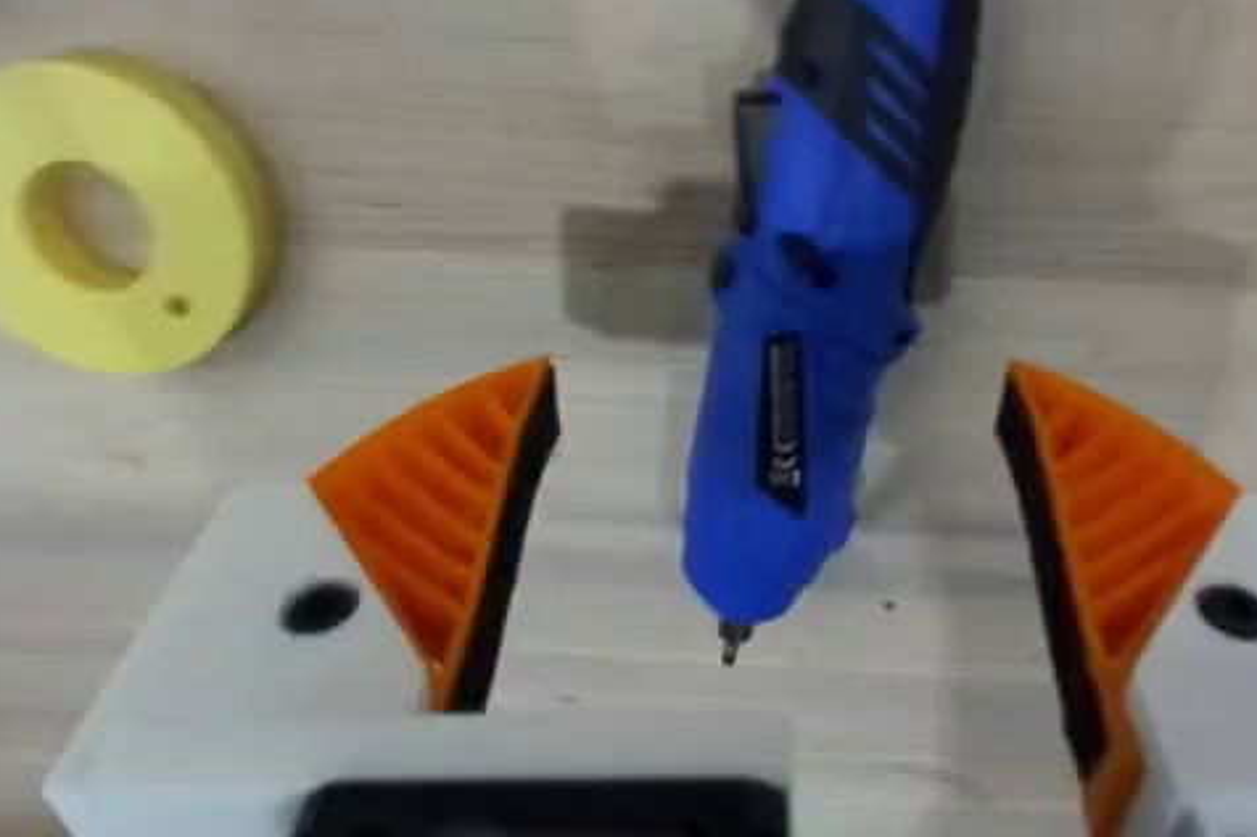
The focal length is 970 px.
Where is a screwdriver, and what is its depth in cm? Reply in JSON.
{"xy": [806, 336], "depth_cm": 24.4}
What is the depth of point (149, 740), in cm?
12.6
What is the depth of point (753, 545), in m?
0.267
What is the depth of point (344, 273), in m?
0.287
